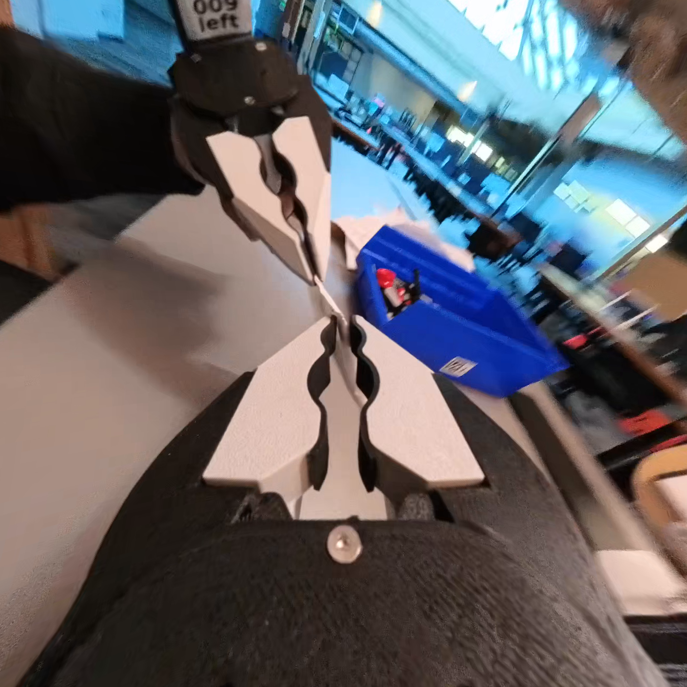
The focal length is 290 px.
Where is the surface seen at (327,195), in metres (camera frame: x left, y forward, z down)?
(0.010, 0.171, -0.088)

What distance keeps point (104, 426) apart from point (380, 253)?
1.403 ft

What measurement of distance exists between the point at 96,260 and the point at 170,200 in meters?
0.174

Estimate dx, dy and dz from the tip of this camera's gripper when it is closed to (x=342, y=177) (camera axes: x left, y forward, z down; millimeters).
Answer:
(2, 787, -527)

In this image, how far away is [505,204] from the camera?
4.999 metres

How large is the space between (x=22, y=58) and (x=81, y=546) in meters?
0.300

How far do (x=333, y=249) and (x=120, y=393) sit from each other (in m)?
0.436

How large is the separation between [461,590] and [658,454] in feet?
1.344

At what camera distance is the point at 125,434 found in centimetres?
18.6

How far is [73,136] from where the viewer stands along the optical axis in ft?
0.679

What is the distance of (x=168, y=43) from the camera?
403.2 cm

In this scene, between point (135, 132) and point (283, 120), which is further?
point (135, 132)

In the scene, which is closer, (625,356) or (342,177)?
(342,177)

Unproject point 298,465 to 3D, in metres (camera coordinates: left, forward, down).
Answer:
(0.011, 0.069, 0.029)

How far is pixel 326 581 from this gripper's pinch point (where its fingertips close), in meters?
0.119

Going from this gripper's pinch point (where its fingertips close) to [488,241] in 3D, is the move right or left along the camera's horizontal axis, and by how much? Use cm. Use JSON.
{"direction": "right", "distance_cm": 168.7}

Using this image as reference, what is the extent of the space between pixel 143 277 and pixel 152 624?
1.019 ft

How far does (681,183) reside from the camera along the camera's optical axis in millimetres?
4978

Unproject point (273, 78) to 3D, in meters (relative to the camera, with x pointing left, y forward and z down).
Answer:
(0.043, 0.175, -0.161)

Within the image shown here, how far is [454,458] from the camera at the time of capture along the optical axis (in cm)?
6.8

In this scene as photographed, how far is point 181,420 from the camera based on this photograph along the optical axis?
0.686ft

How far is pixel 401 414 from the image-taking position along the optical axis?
3.13 inches

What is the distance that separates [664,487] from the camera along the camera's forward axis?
0.915ft

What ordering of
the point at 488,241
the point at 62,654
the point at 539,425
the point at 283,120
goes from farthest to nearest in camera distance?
the point at 488,241
the point at 539,425
the point at 283,120
the point at 62,654

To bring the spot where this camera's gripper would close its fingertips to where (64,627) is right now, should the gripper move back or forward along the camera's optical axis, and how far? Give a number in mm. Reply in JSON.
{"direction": "back", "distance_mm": 108}

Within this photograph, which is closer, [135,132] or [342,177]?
[135,132]

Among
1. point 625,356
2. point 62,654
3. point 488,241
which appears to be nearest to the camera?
point 62,654
